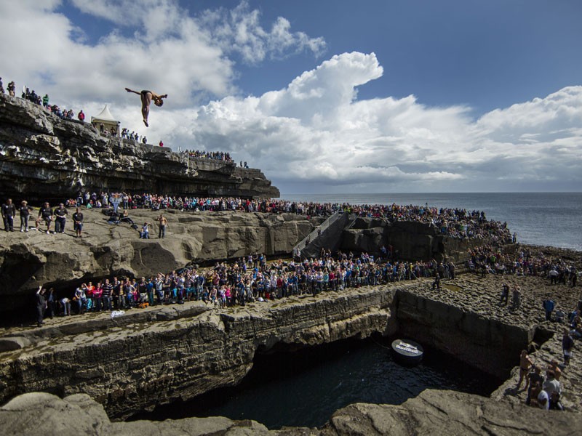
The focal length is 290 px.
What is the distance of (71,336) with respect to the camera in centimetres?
1195

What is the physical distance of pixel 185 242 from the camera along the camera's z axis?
18266mm

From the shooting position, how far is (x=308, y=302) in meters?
16.3

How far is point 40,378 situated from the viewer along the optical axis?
10836 millimetres

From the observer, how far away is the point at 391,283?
20.7 m

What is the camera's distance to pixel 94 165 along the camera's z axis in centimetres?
2103

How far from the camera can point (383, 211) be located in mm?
31609

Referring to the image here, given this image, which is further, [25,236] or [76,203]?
[76,203]

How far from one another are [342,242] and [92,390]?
877 inches

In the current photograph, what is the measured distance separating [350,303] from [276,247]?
30.3ft

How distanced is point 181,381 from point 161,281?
4720 mm

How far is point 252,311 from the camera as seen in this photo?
584 inches

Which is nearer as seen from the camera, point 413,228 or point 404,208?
point 413,228

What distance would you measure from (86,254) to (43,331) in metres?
3.61

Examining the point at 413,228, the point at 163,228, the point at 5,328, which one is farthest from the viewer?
the point at 413,228

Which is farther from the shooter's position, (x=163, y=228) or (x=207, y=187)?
(x=207, y=187)

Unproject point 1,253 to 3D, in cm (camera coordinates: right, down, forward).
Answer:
(-1163, 142, 1173)

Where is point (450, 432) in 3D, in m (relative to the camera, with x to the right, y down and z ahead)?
(2.55, 3.44, 4.67)

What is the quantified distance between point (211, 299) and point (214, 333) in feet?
6.59

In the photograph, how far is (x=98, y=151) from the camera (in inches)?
823

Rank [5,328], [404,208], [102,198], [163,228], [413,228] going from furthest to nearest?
1. [404,208]
2. [413,228]
3. [102,198]
4. [163,228]
5. [5,328]

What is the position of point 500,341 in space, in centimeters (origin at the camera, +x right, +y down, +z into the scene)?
(1079, 638, 1503)

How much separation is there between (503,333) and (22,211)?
23831 millimetres
